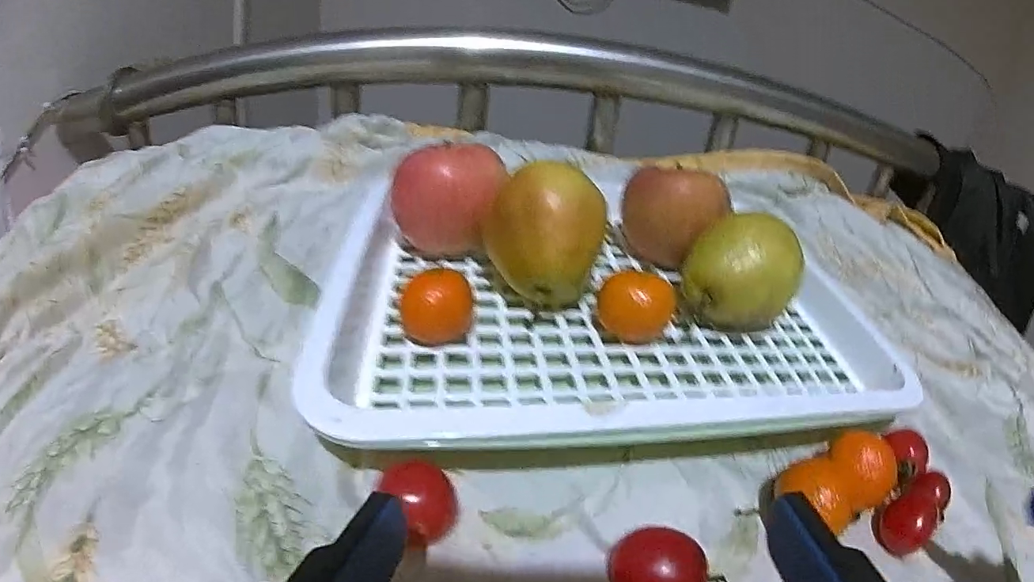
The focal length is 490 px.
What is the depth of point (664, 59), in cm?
43.6
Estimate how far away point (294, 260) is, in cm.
26.7
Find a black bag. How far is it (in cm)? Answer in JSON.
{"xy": [994, 257], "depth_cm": 60.2}
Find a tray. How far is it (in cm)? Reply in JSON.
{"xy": [528, 382], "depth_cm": 22.3}
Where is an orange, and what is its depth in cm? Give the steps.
Location: (436, 304)
Edge pixels: (435, 268), (435, 344)
Size in pixels = 344 − 268 = 76 px
Actual size ≈ 3.5 cm
Distance = focal length × actual size / size in pixels = 490 × 3.5 / 76 = 22.6 cm
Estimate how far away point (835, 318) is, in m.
0.298
